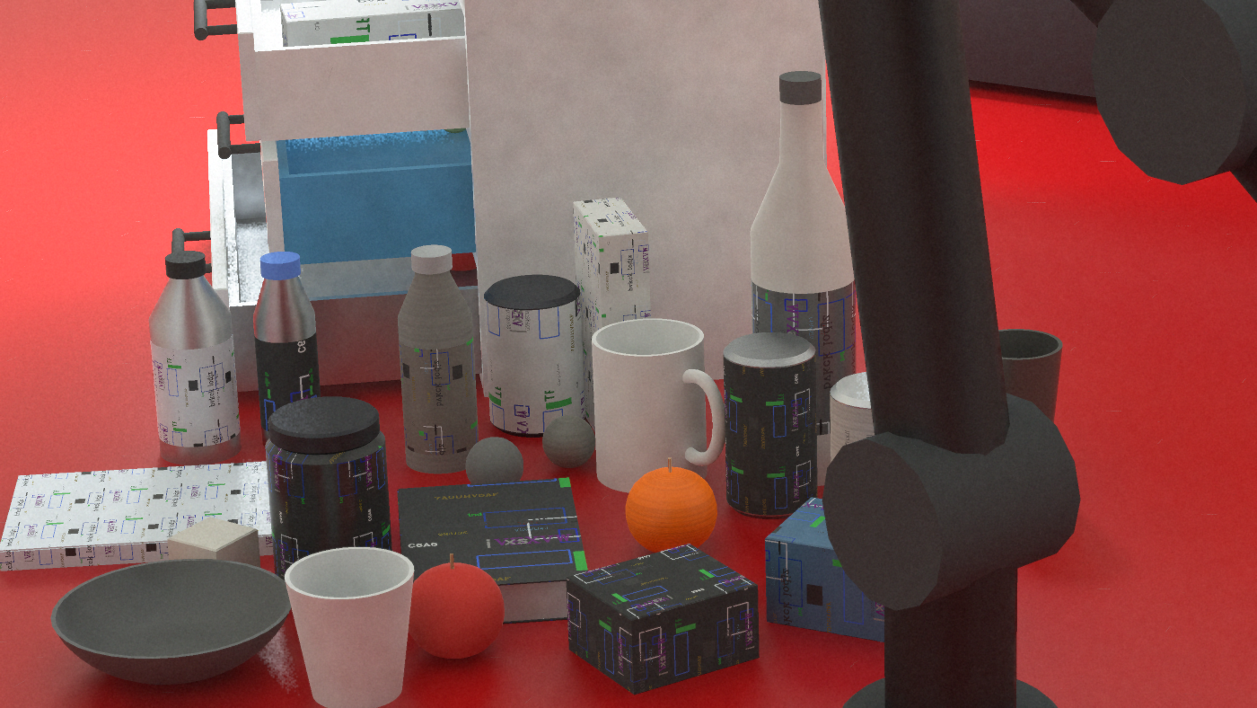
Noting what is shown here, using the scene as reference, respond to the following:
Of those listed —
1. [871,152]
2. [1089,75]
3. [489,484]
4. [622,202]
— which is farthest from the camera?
[1089,75]

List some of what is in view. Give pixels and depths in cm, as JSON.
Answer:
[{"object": "bottle", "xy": [194, 367], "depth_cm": 244.7}, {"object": "bowl", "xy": [172, 619], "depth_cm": 219.0}]

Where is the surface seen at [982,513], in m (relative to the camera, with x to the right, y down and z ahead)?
(0.202, 0.091, 1.859)

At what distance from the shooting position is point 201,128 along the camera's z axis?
11.018ft

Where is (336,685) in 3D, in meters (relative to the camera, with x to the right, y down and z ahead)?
(-0.185, 0.210, 2.060)

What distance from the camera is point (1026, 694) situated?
1.980m

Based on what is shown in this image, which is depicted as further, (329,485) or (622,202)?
(622,202)

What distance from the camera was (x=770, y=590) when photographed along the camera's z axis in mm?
2164

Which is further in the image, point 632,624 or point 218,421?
point 218,421

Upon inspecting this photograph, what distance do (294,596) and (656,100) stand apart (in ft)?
2.096

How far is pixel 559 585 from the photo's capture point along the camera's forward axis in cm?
218.1

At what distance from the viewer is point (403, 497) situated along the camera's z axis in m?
2.323

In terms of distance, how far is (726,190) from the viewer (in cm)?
256.1

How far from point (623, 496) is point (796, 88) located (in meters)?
0.326

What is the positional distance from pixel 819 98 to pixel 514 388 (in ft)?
1.140

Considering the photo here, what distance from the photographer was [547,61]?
250.7cm

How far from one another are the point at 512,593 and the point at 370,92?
51.1 centimetres

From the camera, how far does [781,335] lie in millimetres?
2344
